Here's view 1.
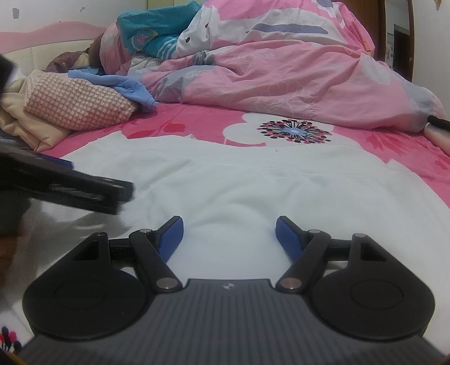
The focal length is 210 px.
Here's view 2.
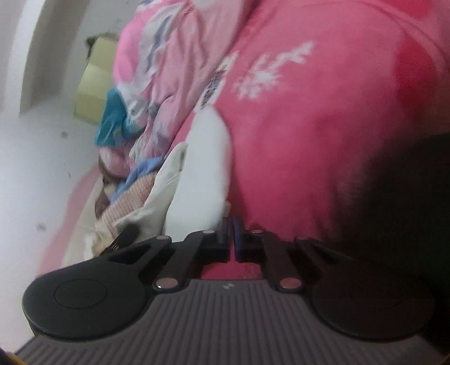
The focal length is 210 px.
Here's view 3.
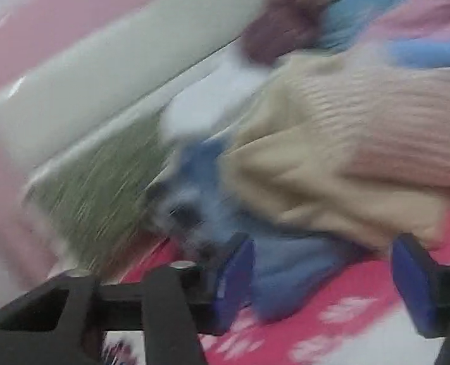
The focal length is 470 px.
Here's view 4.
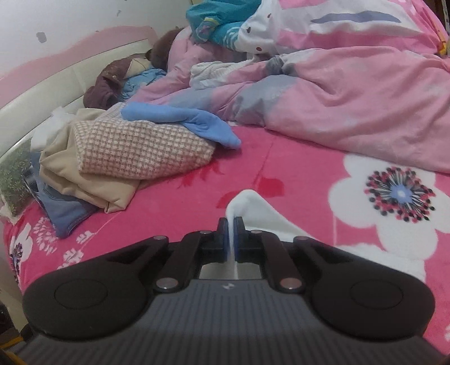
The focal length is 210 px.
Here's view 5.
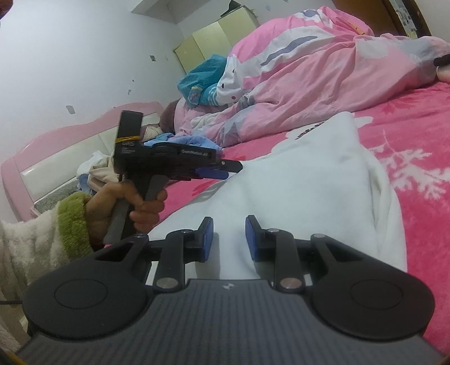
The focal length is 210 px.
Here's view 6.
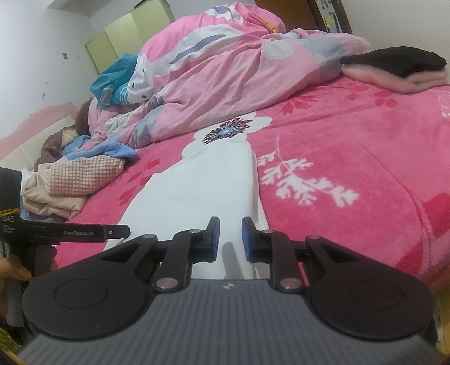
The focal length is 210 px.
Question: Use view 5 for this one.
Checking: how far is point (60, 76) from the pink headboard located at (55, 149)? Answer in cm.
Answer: 63.2

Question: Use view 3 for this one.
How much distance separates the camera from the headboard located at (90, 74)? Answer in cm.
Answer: 101.4

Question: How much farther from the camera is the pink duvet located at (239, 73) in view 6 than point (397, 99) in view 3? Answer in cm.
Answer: 16.3

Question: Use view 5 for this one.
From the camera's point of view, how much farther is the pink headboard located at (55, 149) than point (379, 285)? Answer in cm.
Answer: 94.6

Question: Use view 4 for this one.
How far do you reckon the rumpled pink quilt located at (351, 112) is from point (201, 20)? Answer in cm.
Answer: 72.8

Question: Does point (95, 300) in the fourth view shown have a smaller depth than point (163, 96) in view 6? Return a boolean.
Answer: True

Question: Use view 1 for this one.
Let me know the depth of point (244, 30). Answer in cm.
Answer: 59.2

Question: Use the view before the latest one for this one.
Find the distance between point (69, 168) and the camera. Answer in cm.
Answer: 103.0

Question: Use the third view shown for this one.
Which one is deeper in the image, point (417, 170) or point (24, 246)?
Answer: point (24, 246)

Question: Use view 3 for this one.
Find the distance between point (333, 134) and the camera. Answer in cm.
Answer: 45.6

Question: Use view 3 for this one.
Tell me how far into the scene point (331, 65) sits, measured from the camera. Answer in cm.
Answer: 49.5

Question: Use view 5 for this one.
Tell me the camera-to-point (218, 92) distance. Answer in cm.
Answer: 100.7

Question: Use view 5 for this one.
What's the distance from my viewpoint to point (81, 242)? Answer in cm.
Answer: 21.0

